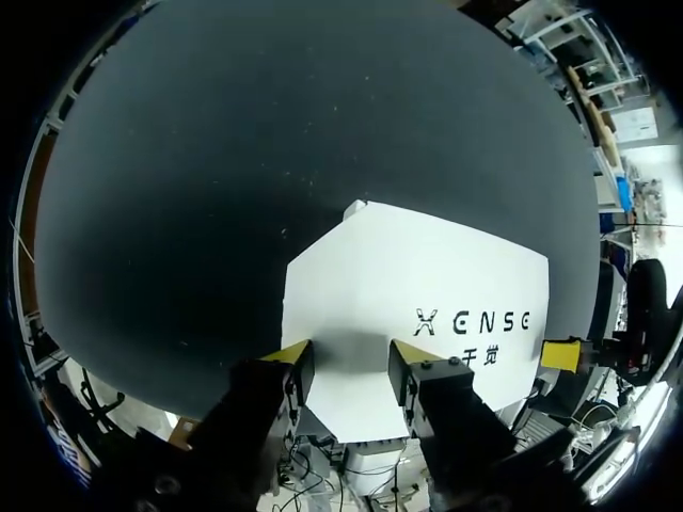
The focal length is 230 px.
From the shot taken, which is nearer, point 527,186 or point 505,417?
point 527,186

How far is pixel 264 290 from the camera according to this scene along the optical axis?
0.14 meters

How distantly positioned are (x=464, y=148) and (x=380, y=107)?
0.301 feet

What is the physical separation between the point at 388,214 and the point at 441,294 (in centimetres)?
5.8

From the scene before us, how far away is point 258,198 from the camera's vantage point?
0.461ft

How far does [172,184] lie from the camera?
122 mm

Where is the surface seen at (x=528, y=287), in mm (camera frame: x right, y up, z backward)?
(157, -21, -153)

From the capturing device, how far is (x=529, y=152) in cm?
21.2

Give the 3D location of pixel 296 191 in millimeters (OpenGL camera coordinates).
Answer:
(-38, 50, -147)

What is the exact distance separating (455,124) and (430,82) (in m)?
0.06

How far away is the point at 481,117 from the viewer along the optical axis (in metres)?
0.19

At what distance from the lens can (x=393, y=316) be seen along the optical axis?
12.1 centimetres

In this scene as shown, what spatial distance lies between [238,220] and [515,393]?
0.958ft

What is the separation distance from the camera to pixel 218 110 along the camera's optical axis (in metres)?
0.13

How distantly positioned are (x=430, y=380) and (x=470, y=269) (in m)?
0.09

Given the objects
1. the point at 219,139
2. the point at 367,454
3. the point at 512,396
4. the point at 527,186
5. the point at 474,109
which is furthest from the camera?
the point at 367,454

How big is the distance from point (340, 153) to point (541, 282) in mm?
217

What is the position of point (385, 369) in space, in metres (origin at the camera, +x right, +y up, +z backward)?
(0.020, -0.061, -0.119)

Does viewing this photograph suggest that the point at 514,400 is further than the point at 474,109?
No

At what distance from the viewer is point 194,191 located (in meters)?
0.13

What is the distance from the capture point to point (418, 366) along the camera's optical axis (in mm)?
79

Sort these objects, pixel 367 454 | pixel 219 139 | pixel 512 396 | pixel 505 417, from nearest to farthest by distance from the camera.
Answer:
pixel 219 139, pixel 512 396, pixel 367 454, pixel 505 417
